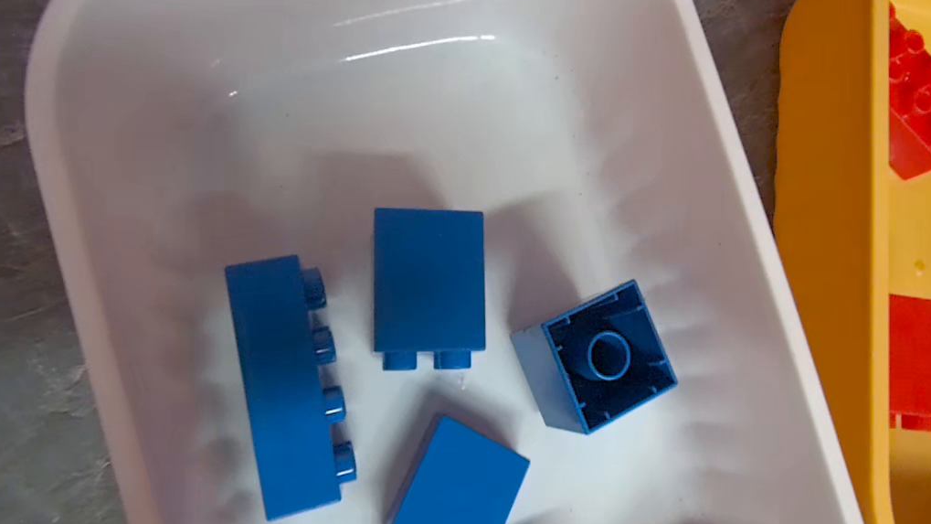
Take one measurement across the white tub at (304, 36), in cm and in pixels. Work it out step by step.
Physical size ≈ 16.4 cm
Edges: (115, 470), (790, 293)
Size in the image = √((790 - 115)² + (470 - 293)²) = 698 px
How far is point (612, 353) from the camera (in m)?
0.18
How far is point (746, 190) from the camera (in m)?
0.17
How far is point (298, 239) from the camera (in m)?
0.20
